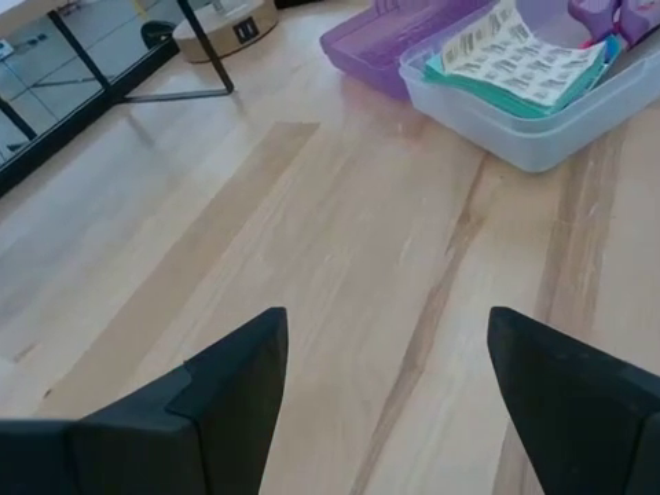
How far must the jaws travel forward to reach the level of the greenish patterned card pack at <519, 62>?
=> About 0.181 metres
Where do I need to move, side to side and up and down, to be pointing at the greenish patterned card pack at <519, 62>?
=> Right: 0.087 metres; up: 0.071 metres
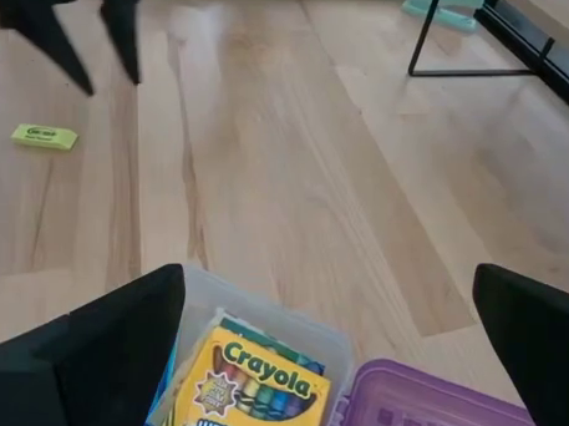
How far must the jaws travel forward to reach the level of the crayon box at <257, 386>?
=> About 0.066 metres
Where do I need to move, side to side and up and down, to be pointing at the crayon box at <257, 386>?
=> Left: 0.027 metres; down: 0.102 metres
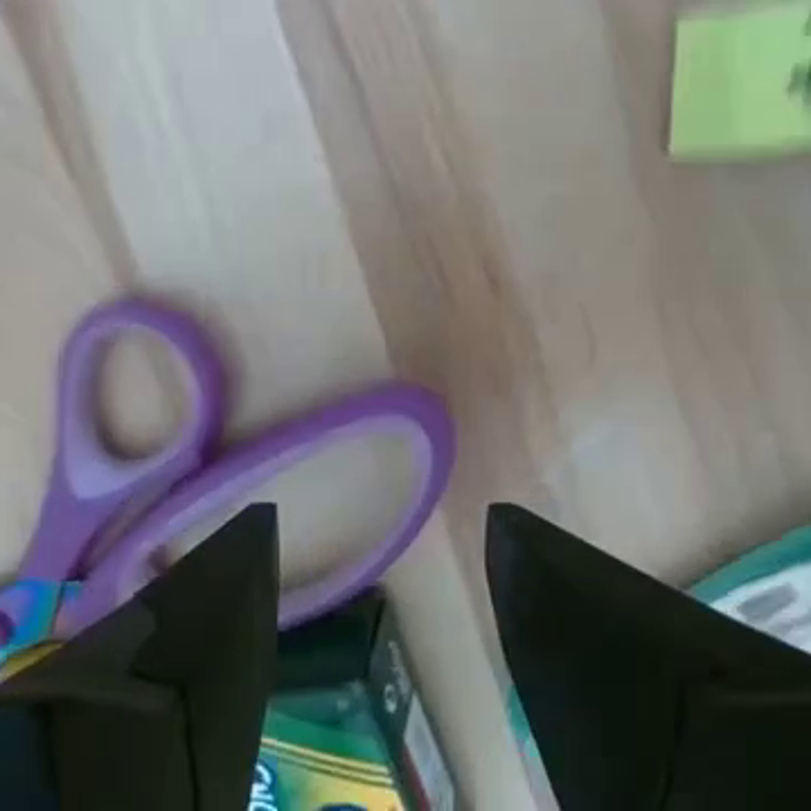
How far must the jaws travel forward to reach the level of the purple-handled scissors at <183, 487>?
=> About 0.032 metres
